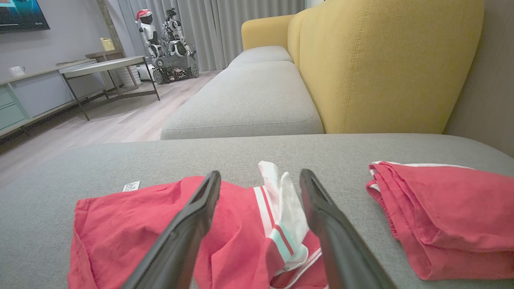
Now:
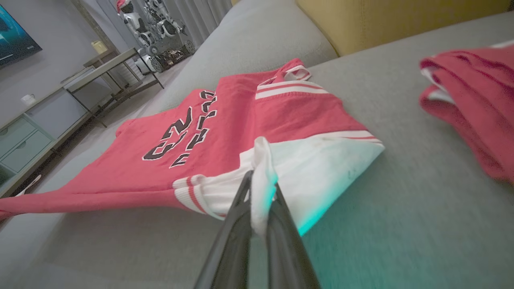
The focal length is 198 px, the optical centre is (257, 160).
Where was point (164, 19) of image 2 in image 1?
[178, 40]
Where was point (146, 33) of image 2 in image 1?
[156, 46]
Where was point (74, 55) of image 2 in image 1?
[80, 43]
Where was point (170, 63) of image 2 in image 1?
[171, 79]
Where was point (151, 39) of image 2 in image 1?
[160, 52]
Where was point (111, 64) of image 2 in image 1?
[115, 65]
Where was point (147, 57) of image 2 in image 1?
[150, 66]
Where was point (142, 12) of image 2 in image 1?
[159, 27]
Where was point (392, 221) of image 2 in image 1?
hidden
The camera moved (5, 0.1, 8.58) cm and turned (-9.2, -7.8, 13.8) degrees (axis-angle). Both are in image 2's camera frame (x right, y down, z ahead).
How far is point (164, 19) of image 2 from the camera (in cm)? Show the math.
In image 1: (178, 40)
Lens distortion: small
Corrected for the turn = (178, 40) rotated by (9.2, 7.8, -13.8) degrees = (170, 22)
Shift in x = 170 - 164 = 6 px, too small to triangulate
Depth: about 276.3 cm
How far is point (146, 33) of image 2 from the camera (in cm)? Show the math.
In image 1: (156, 46)
Lens distortion: small
Corrected for the turn = (156, 46) rotated by (9.2, 7.8, -13.8) degrees = (152, 36)
Shift in x = 152 - 146 = 6 px, too small to triangulate
Depth: about 297.9 cm
